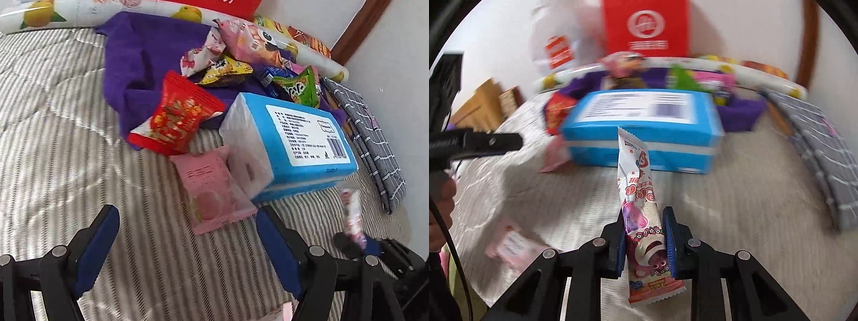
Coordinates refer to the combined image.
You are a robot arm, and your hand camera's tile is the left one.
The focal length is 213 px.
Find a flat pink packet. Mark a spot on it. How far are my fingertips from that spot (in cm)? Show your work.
Where the fingertips would meet: pixel (187, 207), depth ≈ 13.1 cm
Flat pink packet: pixel (212, 188), depth ≈ 16.2 cm
Ahead = object depth - fingertip depth = 16.2 - 13.1 = 3.1 cm
Right of the fingertips ≈ 2.0 cm
Down from the fingertips ≈ -0.6 cm
Distance = √(ahead² + right² + down²) = √(3.1² + 2.0² + (-0.6)²) = 3.7 cm
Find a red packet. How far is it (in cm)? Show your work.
Location: (178, 120)
Opposite edges: (157, 153), (198, 86)
Span in the image = √((198 - 157)² + (153 - 86)²) = 79 px
Actual span ≈ 6.6 cm
Depth = focal length × actual span / span in the image = 213 × 6.6 / 79 = 17.8 cm
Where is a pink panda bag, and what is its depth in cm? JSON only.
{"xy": [254, 44], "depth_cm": 20.4}
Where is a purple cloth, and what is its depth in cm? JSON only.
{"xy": [136, 54], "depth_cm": 20.7}
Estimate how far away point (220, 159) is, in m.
0.18
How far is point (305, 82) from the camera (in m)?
0.23
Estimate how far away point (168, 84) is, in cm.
15.4
